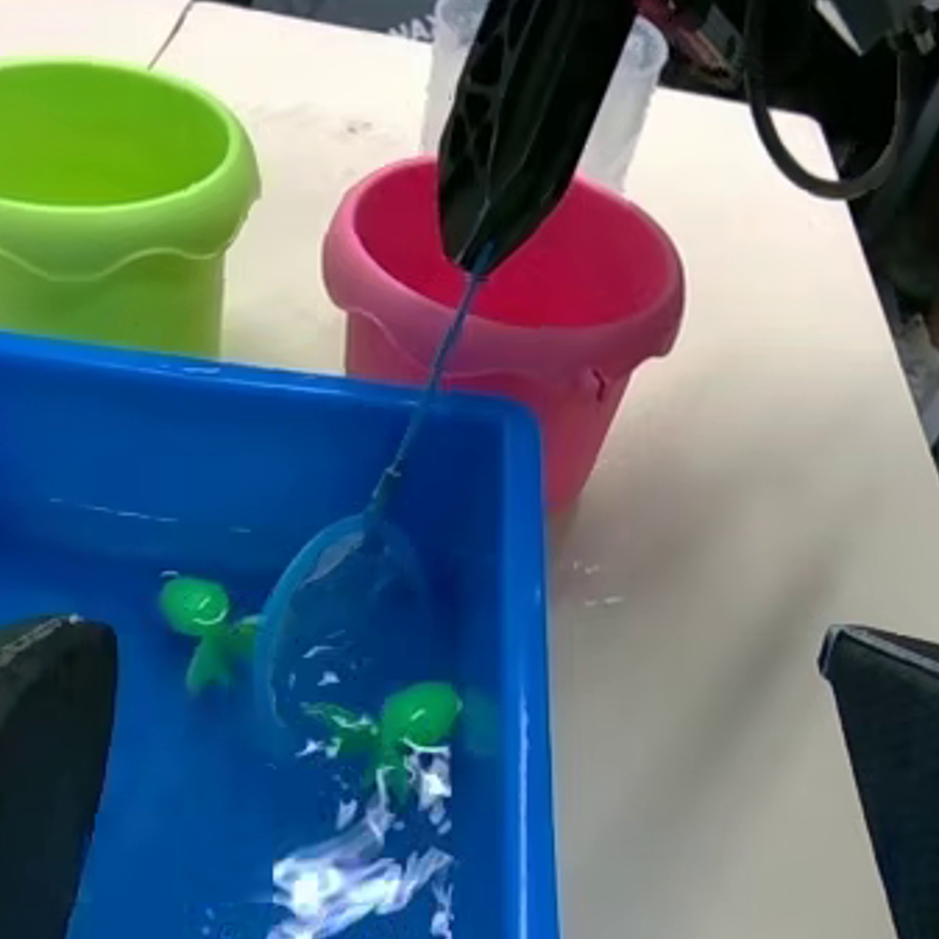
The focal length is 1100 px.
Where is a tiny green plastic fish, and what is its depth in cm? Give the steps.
Location: (193, 606)
Opposite edges: (196, 578), (232, 680)
Size in the image = √((232 - 196)² + (680 - 578)²) = 108 px
Physical size ≈ 3.0 cm
Depth = focal length · physical size / size in the image = 1100 · 3.0 / 108 = 30.6 cm
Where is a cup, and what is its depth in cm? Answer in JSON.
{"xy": [76, 229], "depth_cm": 30.6}
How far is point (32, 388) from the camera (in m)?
0.291
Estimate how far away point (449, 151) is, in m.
0.275
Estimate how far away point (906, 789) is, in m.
0.086
